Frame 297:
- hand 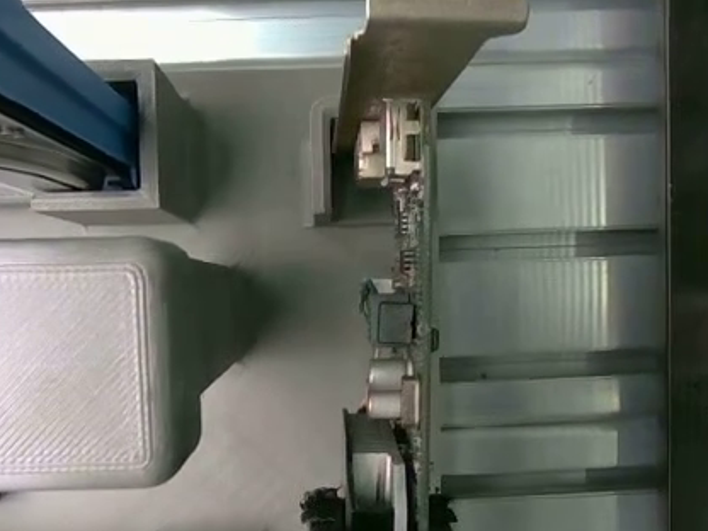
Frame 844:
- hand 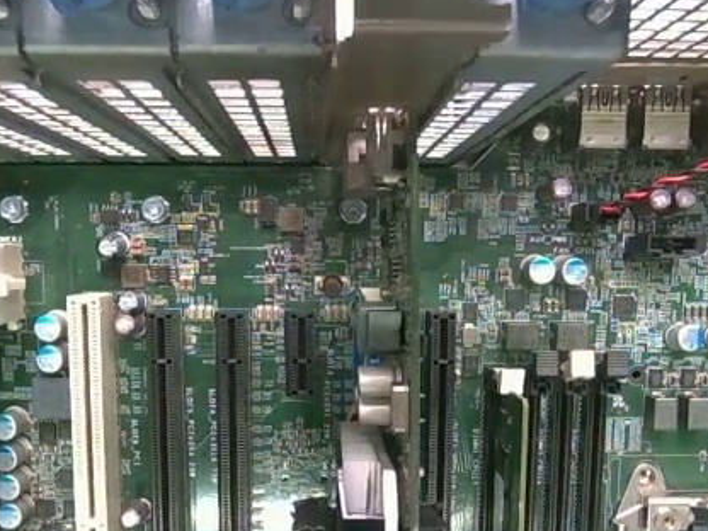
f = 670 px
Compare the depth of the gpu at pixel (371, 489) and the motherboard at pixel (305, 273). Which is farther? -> The motherboard
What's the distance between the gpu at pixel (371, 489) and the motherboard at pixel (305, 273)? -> 8.6 centimeters
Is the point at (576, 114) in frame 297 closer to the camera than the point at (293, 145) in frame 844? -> Nope
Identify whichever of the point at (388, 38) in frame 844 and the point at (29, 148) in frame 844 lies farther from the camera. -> The point at (29, 148) in frame 844
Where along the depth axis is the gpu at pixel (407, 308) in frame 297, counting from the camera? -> 13.8 centimeters
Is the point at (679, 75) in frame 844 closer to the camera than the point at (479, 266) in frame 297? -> Yep
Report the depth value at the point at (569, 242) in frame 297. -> 22.0 centimeters
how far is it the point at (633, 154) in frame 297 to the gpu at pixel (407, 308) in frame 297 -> 12.3 centimeters
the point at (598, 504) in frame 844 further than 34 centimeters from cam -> Nope
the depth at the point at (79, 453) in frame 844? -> 18.5 centimeters
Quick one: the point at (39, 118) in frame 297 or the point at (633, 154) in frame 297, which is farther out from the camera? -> The point at (633, 154) in frame 297
